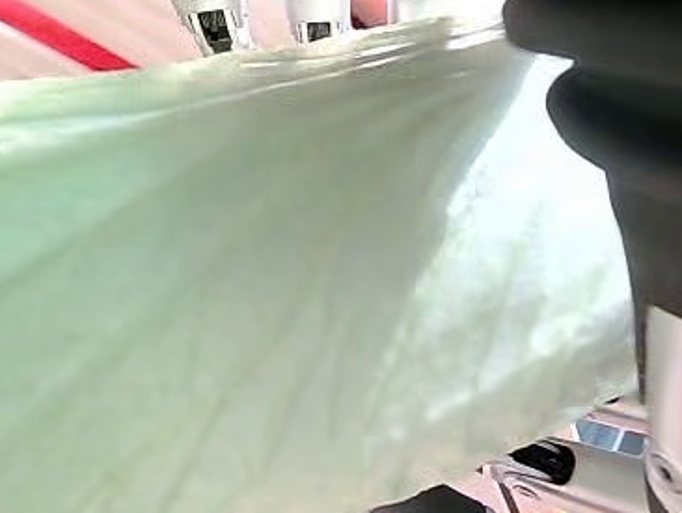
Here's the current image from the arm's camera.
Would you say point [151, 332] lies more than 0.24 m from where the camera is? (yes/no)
No
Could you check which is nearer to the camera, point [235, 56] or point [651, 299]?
Point [651, 299]
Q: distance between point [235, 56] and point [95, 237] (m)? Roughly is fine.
0.04 m
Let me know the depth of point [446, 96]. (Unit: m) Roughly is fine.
0.12 m
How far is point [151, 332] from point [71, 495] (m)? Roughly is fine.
0.03 m
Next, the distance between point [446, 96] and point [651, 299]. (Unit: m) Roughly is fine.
0.06 m
